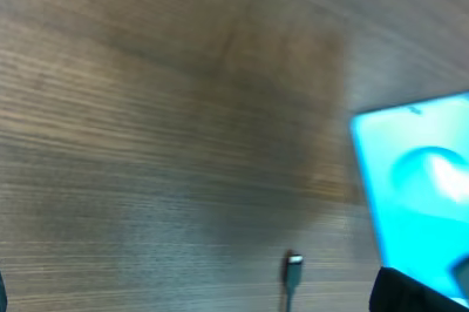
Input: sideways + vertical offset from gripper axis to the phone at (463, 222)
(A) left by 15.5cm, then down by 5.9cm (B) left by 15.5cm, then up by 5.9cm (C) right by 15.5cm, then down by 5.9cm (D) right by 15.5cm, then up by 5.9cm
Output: (C)
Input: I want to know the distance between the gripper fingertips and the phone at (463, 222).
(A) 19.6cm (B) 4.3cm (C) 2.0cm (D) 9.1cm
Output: (A)
